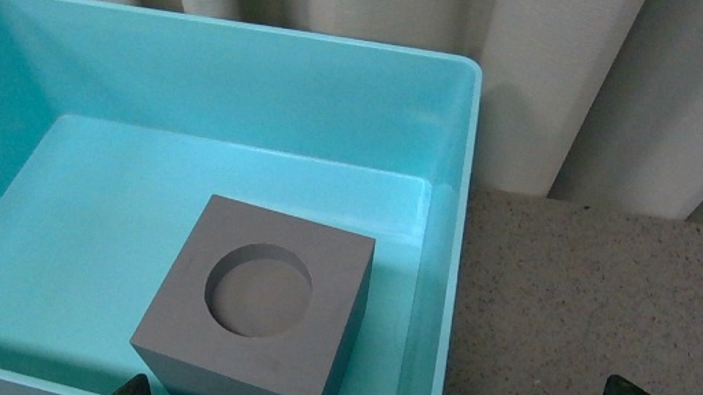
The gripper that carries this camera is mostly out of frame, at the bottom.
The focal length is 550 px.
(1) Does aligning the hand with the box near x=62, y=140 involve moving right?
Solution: no
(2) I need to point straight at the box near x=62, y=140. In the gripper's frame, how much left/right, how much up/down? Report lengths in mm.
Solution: 208 mm left, 55 mm down
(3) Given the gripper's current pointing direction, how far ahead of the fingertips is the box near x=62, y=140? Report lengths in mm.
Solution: 334 mm
